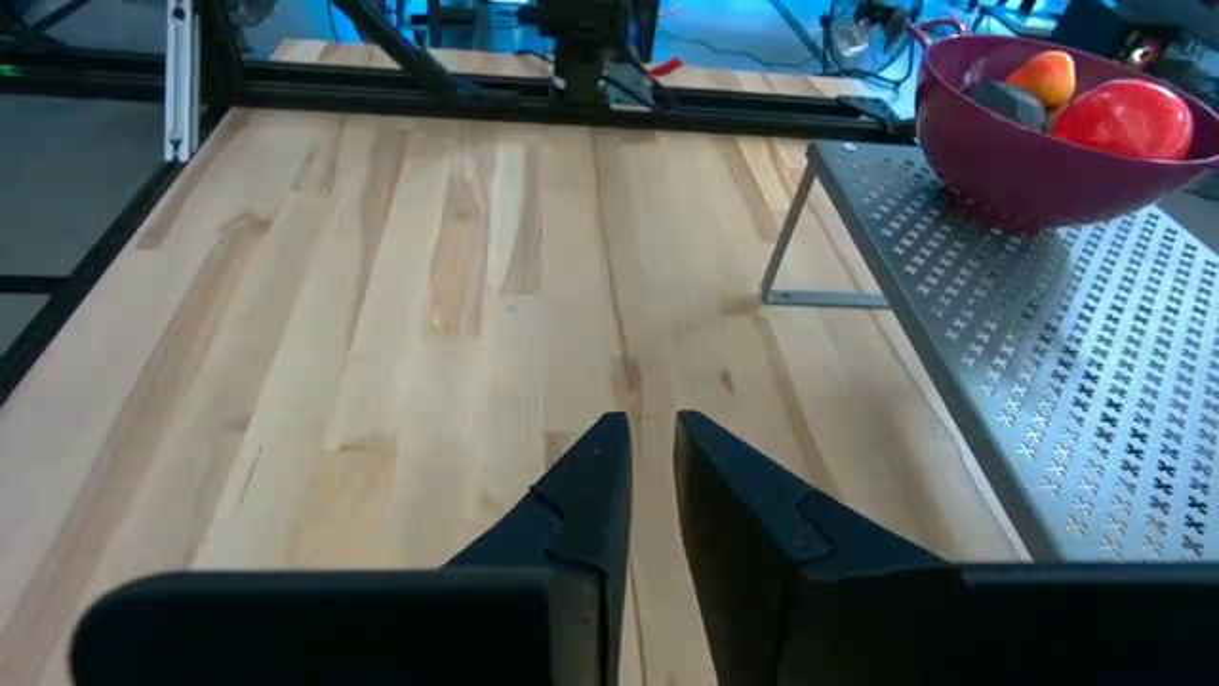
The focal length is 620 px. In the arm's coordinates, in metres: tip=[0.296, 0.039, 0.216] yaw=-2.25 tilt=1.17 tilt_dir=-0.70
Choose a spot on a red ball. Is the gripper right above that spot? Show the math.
Red ball: pixel (1124, 117)
Spot straight below the gripper: below the picture
Offset right in the picture ~ 0.234 m
Offset up in the picture ~ 0.218 m
Picture right, in the arm's axes = (cos(yaw), sin(yaw)) = (cos(-2.25), sin(-2.25)) = (-0.628, -0.778)
Picture up, in the arm's axes = (-sin(yaw), cos(yaw)) = (0.778, -0.628)
Move = offset right * picture right + offset up * picture up = 0.234 * (-0.628, -0.778) + 0.218 * (0.778, -0.628) = (0.023, -0.319) m
New position = tip + move = (0.296, 0.039) + (0.023, -0.319) = (0.319, -0.280) m
Distance to move = sqrt(0.023**2 + (-0.319)**2) = 0.320 m
Lined up (within 0.02 m)? 0.320 >= 0.02, so no
